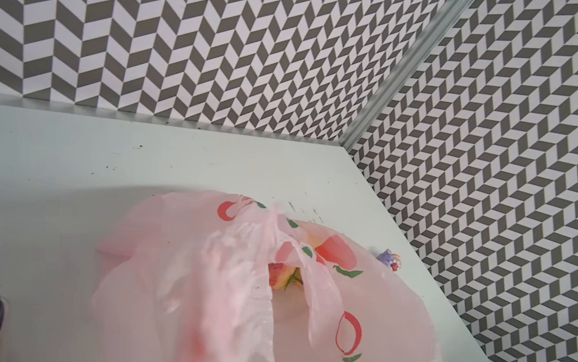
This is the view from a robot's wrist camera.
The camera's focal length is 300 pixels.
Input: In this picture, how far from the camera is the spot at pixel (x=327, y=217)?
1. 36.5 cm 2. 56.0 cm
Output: 2
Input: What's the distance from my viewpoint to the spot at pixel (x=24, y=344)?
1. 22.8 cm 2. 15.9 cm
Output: 1
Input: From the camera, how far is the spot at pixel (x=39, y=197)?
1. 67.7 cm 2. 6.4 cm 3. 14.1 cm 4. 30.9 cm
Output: 4
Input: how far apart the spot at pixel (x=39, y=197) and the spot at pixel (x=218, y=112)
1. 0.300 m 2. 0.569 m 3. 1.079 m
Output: 1
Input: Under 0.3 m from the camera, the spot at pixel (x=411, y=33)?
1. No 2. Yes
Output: 1
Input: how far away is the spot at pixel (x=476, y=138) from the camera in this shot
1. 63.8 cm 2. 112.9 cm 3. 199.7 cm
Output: 1
